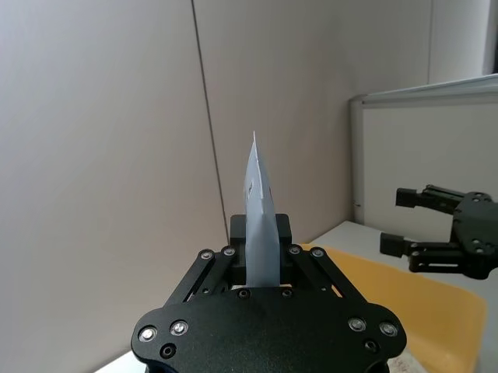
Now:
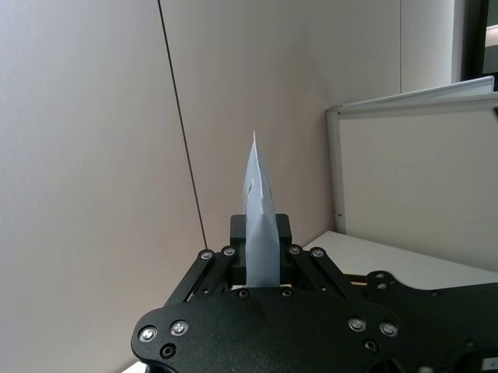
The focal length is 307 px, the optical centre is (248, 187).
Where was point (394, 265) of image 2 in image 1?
hidden
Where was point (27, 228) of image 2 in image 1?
[64, 201]
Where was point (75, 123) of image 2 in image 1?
[109, 104]
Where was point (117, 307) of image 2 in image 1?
[141, 281]
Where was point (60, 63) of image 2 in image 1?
[97, 45]
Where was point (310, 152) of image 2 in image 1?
[332, 141]
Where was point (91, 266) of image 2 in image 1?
[119, 241]
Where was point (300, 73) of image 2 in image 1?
[326, 61]
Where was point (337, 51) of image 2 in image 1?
[364, 39]
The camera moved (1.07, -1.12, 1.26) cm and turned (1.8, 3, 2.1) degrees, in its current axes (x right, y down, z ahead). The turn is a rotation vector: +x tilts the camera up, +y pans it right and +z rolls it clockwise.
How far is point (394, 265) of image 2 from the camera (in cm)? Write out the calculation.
Same point in image 1: hidden, so can't triangulate
Estimated depth: about 74.8 cm
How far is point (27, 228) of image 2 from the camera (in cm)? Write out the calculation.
Same point in image 1: (64, 201)
Lens distortion: small
With the camera's turn undone = (64, 201) rotated by (-1.8, -3, -2.1) degrees = (42, 219)
Disparity in x = 42 - 27 = 15 px
Pixels from centre = 42 - 248 = -206 px
Depth = (focal length * move right - pixels from centre * move ahead) / disparity = (307 * 1.07 - (-206) * 1.26) / 15 = (328.49 - (-259.56)) / 15 = 588.05 / 15 = 39.2 cm
